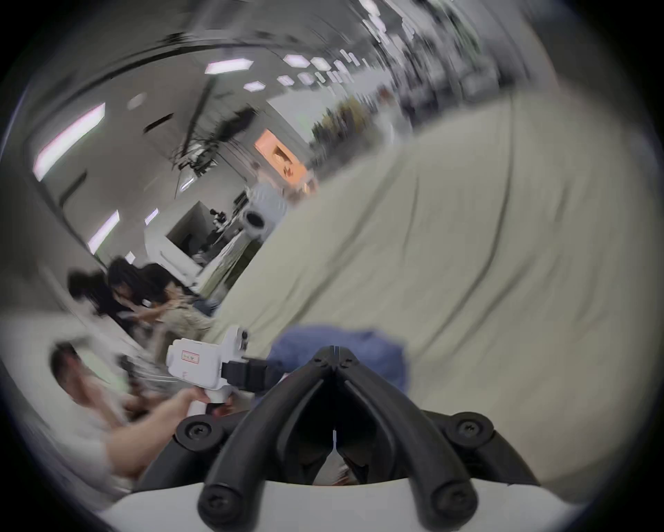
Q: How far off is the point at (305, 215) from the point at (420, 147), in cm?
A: About 72.7 cm
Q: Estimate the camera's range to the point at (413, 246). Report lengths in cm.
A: About 36.5 cm
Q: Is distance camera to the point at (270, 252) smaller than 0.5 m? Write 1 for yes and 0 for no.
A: 0
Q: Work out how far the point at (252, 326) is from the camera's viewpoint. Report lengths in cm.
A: About 59.1 cm
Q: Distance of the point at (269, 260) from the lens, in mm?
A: About 995 mm
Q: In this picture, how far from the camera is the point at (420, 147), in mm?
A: About 668 mm
